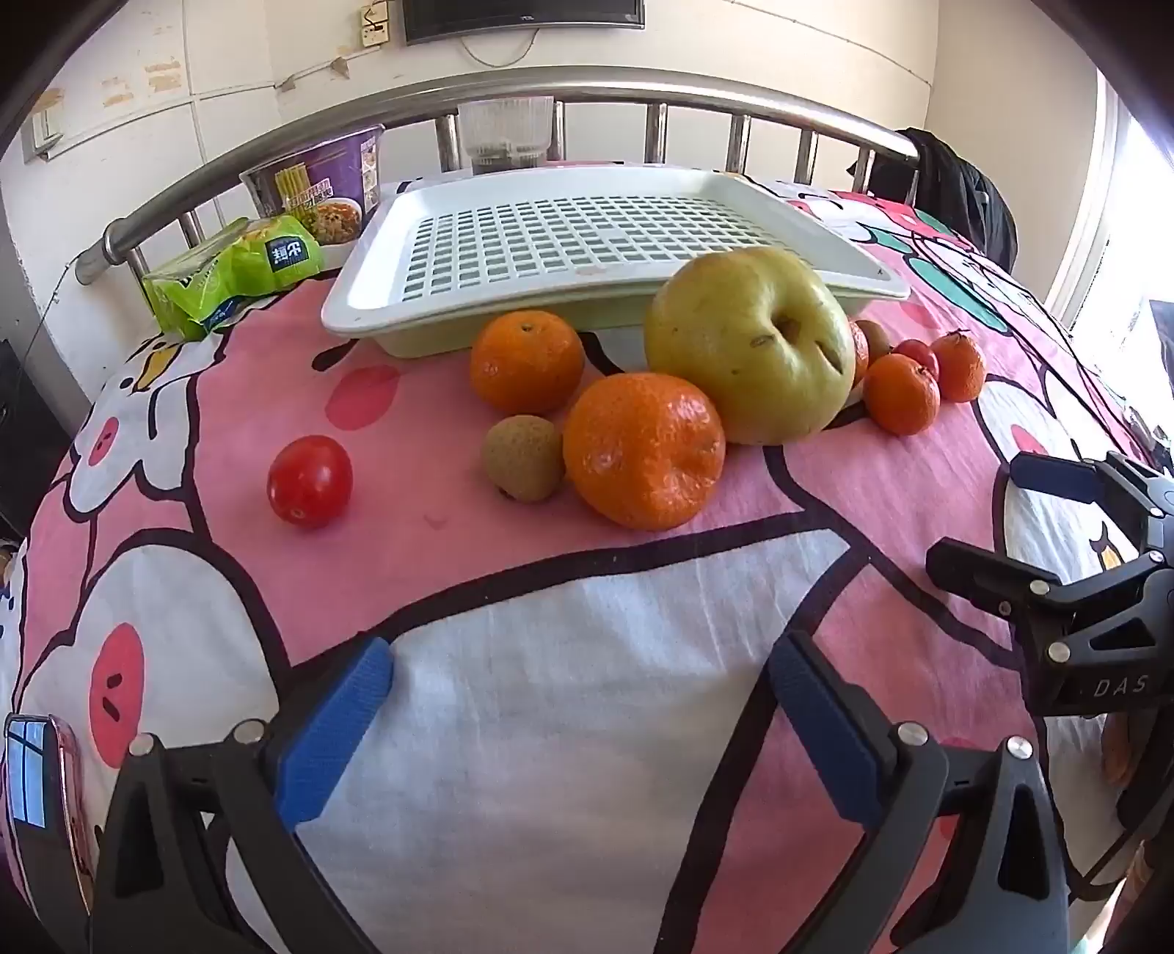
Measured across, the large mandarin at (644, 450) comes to 4.5cm.
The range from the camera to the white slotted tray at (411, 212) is 29.2cm.
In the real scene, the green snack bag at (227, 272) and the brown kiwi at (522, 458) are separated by 28.1cm, point to point.
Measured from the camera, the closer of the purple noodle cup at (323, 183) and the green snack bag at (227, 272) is the green snack bag.
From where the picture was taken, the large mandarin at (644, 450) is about 10.7cm away.
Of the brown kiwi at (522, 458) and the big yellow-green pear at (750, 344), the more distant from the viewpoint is the brown kiwi.
